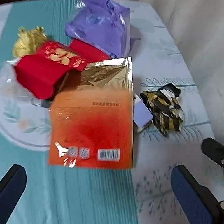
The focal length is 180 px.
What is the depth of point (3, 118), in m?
0.257
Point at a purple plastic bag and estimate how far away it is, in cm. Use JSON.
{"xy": [100, 25], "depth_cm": 32.4}
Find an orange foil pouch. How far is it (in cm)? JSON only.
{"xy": [94, 121], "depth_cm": 23.4}
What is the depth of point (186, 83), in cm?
33.4
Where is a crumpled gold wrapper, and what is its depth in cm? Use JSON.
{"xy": [28, 42], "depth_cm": 27.3}
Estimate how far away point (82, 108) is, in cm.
23.5
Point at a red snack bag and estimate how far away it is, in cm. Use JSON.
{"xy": [50, 69], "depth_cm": 24.3}
